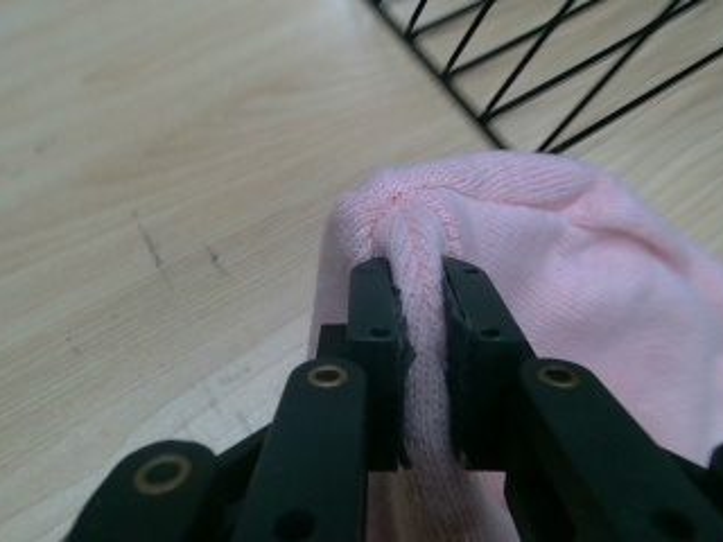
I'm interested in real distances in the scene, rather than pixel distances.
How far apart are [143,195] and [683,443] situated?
235mm

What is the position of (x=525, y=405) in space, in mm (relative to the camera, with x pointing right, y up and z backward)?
(23, -19, -68)

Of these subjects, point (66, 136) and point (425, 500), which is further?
point (66, 136)

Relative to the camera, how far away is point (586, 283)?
6.39 inches

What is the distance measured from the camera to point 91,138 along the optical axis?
0.731 ft

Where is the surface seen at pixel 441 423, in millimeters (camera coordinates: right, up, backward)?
(14, -27, -86)

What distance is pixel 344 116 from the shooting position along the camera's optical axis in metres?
0.233

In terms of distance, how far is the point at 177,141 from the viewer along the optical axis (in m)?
0.224

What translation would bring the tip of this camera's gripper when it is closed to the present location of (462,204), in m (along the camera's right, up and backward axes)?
(0.018, 0.026, -0.025)

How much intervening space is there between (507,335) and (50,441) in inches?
6.92

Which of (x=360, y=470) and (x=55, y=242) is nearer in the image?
(x=360, y=470)

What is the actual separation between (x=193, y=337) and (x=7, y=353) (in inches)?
2.74

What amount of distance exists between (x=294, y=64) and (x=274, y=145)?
4.9cm

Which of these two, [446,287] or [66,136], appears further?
[66,136]

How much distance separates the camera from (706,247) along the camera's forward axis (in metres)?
0.216

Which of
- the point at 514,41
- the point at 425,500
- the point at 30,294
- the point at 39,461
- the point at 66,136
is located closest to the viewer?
the point at 425,500

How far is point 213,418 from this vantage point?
18.2 cm

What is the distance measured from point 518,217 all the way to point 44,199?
19.5 cm

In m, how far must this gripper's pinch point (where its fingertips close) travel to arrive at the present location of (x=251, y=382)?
0.097

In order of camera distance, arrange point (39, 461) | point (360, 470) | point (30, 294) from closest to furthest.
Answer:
point (360, 470), point (39, 461), point (30, 294)

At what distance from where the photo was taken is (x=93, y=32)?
246 mm

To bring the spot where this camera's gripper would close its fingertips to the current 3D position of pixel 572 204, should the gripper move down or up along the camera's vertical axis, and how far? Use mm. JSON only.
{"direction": "up", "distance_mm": 30}

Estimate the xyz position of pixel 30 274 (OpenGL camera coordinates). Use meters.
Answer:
(-0.134, -0.001, -0.199)

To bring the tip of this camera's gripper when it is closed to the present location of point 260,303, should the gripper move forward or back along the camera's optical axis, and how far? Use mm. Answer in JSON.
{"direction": "forward", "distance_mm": 85}

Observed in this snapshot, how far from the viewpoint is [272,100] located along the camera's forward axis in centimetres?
23.5

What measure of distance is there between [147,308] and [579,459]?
179 mm

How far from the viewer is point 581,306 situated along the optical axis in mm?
161
